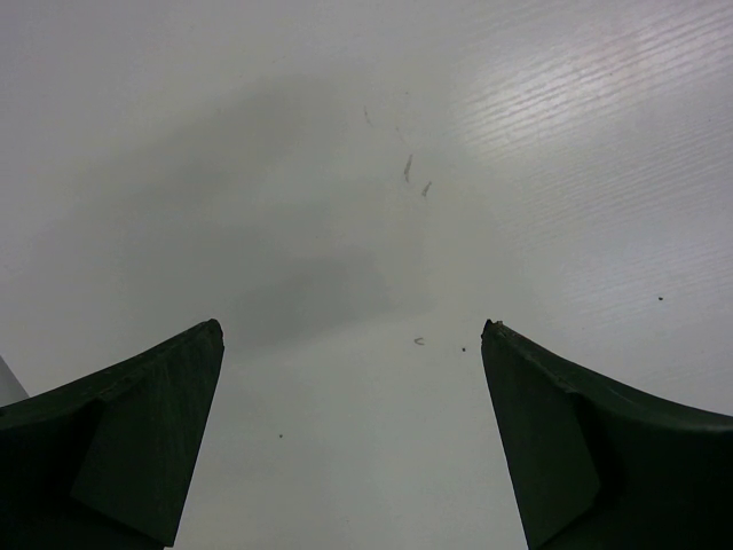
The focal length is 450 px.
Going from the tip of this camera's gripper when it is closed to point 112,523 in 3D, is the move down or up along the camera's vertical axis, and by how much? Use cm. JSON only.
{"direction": "down", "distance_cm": 3.0}

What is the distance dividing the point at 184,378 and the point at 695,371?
1.075 feet

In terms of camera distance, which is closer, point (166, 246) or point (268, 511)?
point (166, 246)

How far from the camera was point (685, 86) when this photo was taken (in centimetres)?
24.6

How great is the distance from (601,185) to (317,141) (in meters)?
0.17

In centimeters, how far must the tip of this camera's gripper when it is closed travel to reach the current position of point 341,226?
15.0

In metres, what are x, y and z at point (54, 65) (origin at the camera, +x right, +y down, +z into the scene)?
(-0.195, -0.129, 0.273)

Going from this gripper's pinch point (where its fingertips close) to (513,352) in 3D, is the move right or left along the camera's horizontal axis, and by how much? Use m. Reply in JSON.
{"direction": "right", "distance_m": 0.044}

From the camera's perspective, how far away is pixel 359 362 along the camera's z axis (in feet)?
1.06

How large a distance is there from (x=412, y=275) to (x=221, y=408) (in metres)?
0.18

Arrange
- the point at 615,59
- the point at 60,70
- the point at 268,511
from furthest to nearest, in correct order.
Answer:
the point at 268,511 → the point at 60,70 → the point at 615,59

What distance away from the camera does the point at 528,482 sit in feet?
0.35

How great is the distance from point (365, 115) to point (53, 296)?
0.26 meters

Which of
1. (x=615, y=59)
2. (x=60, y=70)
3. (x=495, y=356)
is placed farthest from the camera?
(x=60, y=70)

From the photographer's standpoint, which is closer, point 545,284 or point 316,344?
point 545,284

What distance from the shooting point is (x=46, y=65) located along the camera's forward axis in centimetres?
27.4

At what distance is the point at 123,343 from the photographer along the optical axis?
33.5 cm

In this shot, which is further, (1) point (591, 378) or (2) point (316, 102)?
(2) point (316, 102)

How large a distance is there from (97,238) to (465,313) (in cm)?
25.9

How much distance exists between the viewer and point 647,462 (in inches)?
2.38

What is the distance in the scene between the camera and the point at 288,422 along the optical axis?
0.35 metres

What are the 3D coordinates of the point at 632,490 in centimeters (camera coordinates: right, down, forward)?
(3.8, 3.1, 6.4)

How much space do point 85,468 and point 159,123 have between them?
0.25 meters

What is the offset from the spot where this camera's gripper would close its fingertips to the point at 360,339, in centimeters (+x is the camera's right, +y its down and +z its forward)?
(-0.1, 2.7, 16.8)

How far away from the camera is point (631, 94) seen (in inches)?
9.84

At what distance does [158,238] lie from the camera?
305 mm

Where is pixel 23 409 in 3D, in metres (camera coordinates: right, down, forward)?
(-0.061, 0.024, 0.078)
